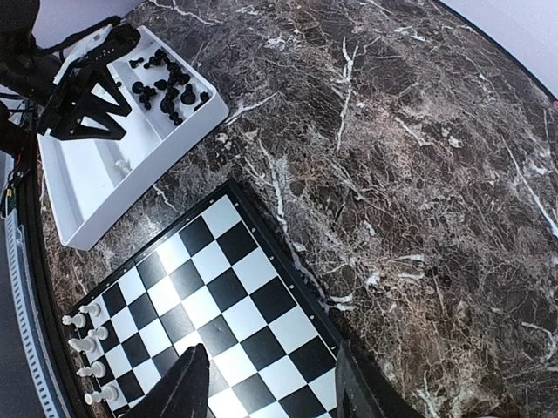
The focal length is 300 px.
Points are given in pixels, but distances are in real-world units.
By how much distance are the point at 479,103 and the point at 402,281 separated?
220 mm

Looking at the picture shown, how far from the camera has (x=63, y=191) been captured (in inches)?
14.64

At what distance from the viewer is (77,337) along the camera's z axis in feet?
0.968

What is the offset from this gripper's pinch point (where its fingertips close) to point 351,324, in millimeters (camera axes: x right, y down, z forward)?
(71, 49, 150)

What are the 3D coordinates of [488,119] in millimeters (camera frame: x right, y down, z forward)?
(239, -99, 258)

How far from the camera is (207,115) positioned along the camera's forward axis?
0.324m

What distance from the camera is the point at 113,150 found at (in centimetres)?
38.0

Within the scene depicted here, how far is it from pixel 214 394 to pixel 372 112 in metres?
0.324

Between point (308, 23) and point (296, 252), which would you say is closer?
point (296, 252)

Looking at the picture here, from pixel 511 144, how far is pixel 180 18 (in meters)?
0.545

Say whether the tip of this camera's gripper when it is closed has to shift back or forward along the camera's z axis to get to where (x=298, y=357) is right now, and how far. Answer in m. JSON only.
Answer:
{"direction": "forward", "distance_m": 0.138}

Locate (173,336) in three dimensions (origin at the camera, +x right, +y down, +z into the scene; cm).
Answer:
(-9.6, 12.4, 26.5)

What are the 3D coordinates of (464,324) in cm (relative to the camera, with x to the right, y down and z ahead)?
(17.2, 10.2, 21.5)

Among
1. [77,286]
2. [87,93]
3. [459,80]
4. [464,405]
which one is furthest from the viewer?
[77,286]

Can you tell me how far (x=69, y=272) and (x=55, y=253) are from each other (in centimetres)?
5.0

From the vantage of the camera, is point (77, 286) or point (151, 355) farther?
point (77, 286)

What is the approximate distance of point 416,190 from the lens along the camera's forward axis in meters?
0.262

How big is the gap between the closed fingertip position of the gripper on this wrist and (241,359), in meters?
0.172

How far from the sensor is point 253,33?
381 millimetres

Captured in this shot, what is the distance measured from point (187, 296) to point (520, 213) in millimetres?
340

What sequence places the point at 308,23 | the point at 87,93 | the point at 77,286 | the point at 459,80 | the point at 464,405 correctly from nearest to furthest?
the point at 464,405
the point at 87,93
the point at 459,80
the point at 77,286
the point at 308,23

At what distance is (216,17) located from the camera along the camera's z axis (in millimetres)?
419

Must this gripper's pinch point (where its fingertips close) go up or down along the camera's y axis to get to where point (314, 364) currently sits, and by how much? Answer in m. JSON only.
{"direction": "down", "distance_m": 0.078}

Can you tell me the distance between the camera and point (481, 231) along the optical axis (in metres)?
0.233

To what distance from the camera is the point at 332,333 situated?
0.756 feet

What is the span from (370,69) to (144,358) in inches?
16.07

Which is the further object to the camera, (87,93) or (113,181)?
(113,181)
